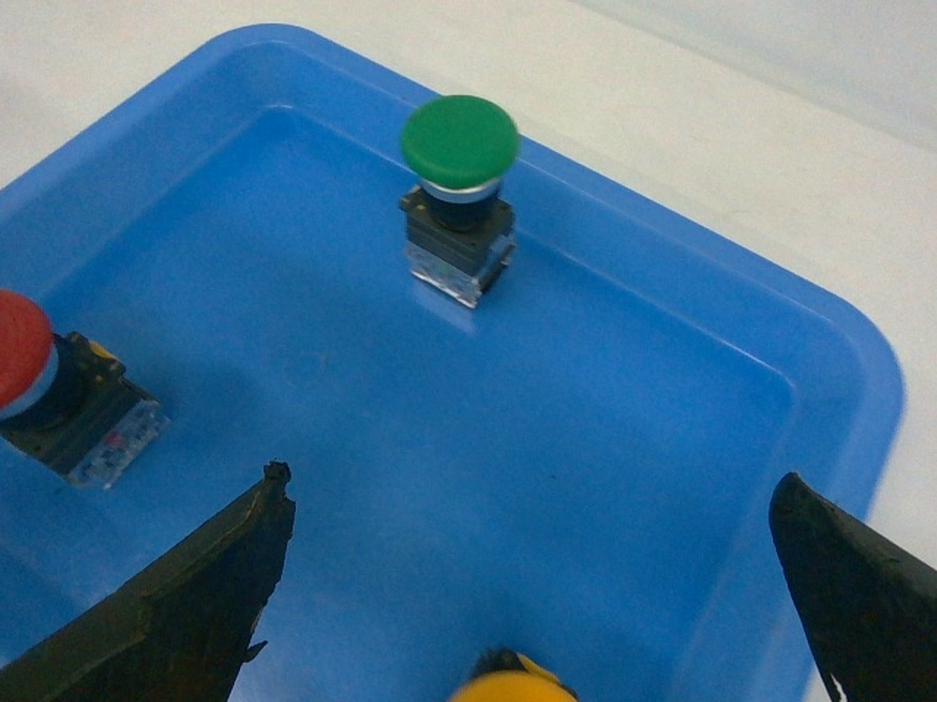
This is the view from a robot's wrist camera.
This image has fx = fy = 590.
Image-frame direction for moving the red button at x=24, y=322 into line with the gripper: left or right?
right

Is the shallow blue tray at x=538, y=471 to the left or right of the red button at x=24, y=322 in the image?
right

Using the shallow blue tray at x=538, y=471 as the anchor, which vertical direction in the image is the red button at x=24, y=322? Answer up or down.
up

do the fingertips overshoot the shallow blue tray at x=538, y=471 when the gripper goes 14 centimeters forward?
yes

